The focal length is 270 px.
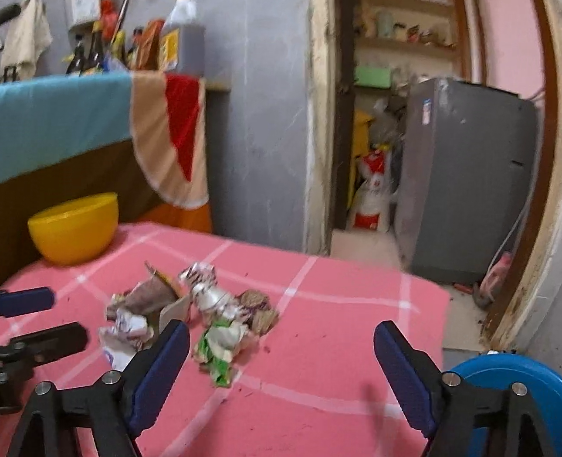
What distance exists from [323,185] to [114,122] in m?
0.494

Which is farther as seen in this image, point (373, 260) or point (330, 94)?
point (373, 260)

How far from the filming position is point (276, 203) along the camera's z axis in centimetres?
70.4

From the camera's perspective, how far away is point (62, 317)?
0.181 m

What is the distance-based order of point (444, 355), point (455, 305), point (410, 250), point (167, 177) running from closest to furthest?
point (167, 177) → point (444, 355) → point (455, 305) → point (410, 250)

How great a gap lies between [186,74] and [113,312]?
0.492m

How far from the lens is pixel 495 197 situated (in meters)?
0.796

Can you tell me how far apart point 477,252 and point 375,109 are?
0.955 metres

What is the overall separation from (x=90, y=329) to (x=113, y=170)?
11.39 inches

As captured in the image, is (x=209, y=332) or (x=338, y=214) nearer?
(x=209, y=332)

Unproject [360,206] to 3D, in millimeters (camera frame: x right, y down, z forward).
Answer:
(459, -129, 1512)

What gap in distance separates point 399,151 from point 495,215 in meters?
0.709

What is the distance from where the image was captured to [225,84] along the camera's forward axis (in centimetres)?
60.1

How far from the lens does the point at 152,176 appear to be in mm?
452

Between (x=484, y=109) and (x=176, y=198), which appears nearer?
(x=176, y=198)

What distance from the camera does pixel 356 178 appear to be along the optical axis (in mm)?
1515

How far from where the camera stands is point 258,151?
2.163ft

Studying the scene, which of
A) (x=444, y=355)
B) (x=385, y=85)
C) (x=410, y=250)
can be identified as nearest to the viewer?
(x=444, y=355)

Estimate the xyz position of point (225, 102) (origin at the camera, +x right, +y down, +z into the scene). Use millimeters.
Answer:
(-142, -328, 628)

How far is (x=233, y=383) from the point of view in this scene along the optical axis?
0.493ft

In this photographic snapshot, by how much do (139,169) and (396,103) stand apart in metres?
1.371

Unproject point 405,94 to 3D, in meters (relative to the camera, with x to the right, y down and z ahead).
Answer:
(0.745, -0.819, 1.349)

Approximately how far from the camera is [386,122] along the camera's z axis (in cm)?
137.4
